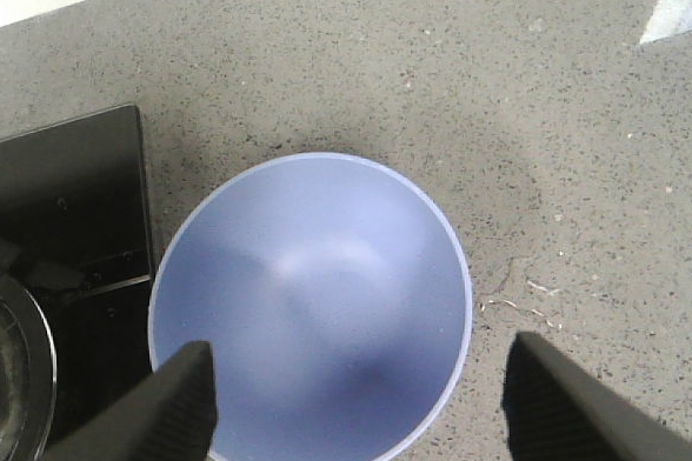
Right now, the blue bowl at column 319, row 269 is 220 mm from the gripper tips.
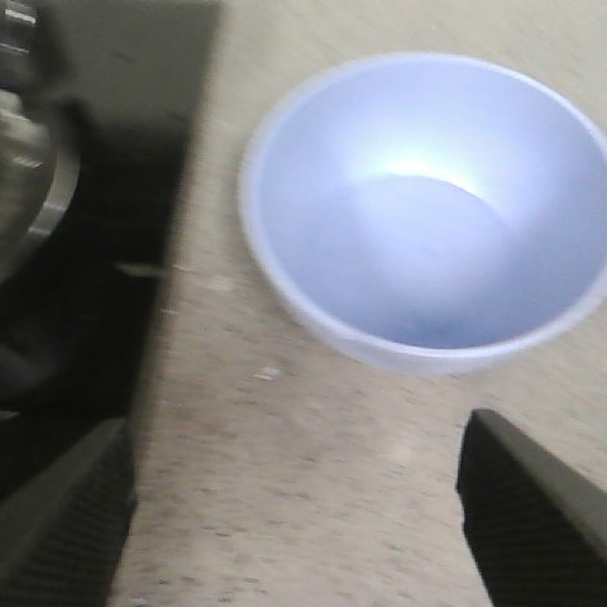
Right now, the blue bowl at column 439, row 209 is 225 mm from the gripper tips.
